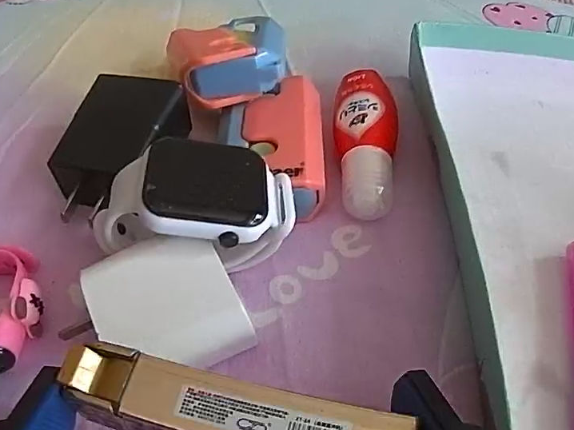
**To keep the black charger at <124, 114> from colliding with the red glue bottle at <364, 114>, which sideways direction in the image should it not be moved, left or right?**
right

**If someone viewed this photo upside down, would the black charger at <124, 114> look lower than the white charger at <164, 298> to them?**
yes

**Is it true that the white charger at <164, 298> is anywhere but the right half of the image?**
yes

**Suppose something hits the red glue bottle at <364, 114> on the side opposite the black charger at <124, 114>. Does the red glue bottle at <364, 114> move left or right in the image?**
left

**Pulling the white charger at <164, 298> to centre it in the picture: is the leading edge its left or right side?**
right

